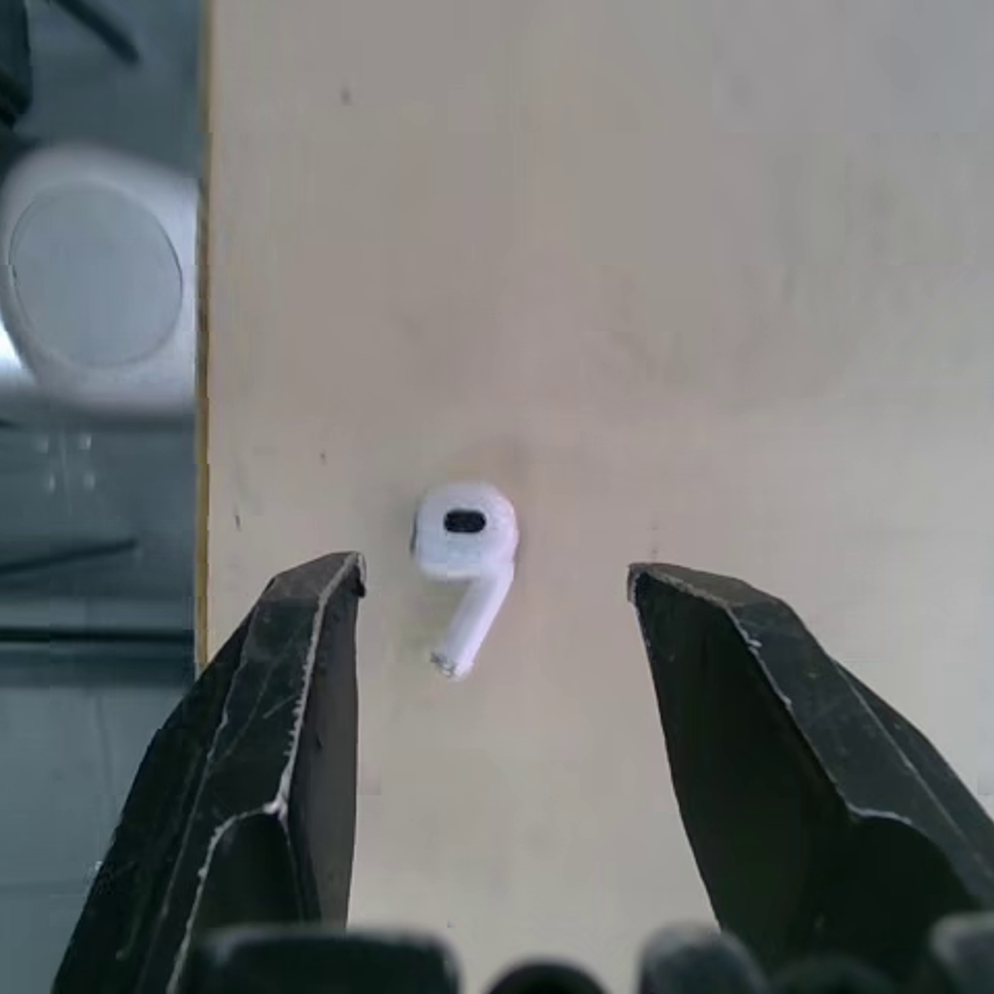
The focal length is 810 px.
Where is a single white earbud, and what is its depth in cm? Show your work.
Pixel: (462, 549)
Opposite edges: (465, 481), (465, 674)
Size in pixels = 674 - 481 = 193 px
Real size ≈ 3.2 cm
Depth = focal length · real size / size in pixels = 810 · 3.2 / 193 = 13.4 cm
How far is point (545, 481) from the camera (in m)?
0.133
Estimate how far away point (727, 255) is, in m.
0.130
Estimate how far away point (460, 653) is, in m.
0.132
